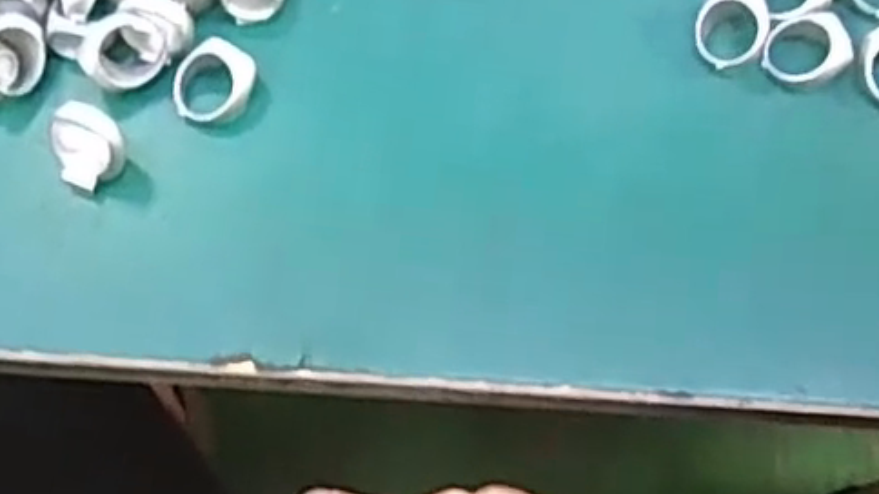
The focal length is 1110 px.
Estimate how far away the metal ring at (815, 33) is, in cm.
36.9
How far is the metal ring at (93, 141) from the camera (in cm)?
34.7
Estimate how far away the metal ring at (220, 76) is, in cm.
36.3
